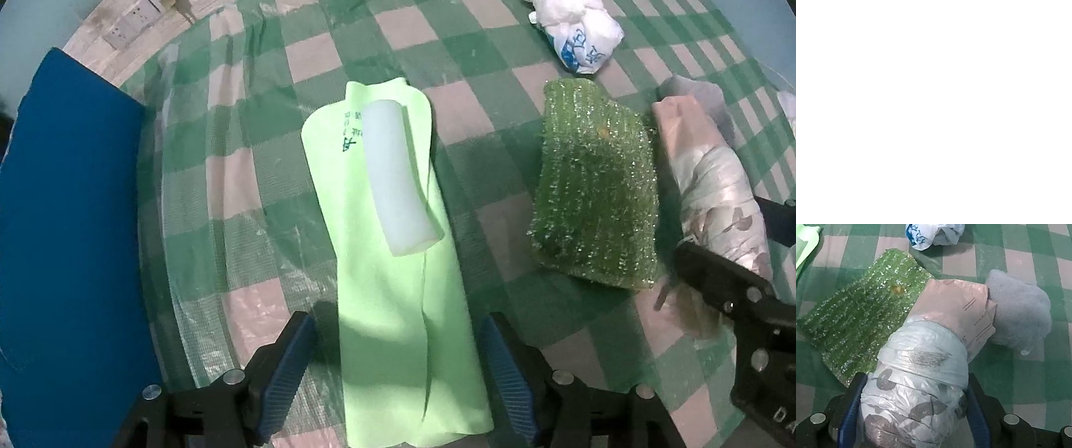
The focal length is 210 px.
<question>Distance between the green bubble-wrap sheet seen at (864, 315) and pixel (985, 297) please
[mm]</question>
<answer>About 84 millimeters</answer>
<question>Please report the distance between the lens and pixel (985, 297). [mm]</question>
<answer>About 125 millimeters</answer>
<question>Please tell me the depth of the green bubble-wrap sheet seen at (864, 315) as seen from the camera. [mm]</question>
<answer>About 147 millimeters</answer>
